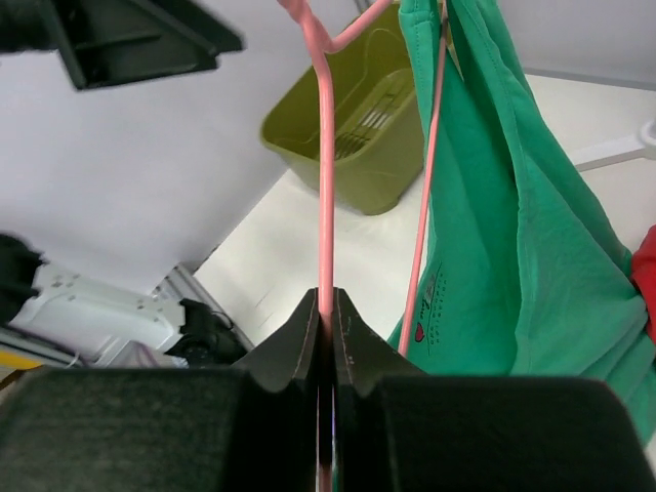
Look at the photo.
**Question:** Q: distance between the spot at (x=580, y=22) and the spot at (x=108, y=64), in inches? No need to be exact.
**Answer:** 28

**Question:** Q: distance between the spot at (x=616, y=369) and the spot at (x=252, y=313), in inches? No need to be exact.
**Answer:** 22

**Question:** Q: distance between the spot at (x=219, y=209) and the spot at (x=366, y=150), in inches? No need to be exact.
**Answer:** 18

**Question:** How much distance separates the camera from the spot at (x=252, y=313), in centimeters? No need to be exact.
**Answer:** 74

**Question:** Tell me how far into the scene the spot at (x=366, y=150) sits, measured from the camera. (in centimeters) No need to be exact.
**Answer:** 58

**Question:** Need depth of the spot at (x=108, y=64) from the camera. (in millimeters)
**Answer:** 252

